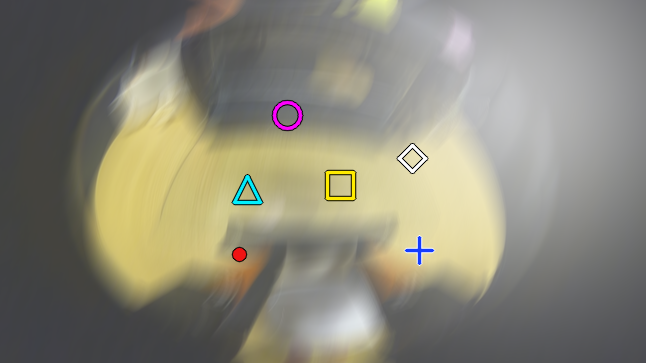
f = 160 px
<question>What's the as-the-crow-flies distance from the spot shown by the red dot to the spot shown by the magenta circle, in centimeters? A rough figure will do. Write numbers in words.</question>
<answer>nineteen centimetres</answer>
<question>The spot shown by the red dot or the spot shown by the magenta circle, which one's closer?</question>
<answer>the spot shown by the red dot</answer>
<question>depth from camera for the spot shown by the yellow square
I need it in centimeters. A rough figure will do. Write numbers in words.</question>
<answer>eighteen centimetres</answer>
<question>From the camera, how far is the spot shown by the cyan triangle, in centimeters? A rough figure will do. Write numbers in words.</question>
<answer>sixteen centimetres</answer>
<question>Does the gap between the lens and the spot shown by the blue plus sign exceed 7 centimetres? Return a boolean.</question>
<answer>true</answer>
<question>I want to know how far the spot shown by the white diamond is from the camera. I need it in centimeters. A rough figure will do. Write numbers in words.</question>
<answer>twenty-three centimetres</answer>
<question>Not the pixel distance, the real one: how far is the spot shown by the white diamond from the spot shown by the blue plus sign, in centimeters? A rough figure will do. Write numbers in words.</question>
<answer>sixteen centimetres</answer>
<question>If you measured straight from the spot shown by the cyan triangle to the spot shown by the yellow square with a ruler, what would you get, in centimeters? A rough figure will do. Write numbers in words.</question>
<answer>ten centimetres</answer>
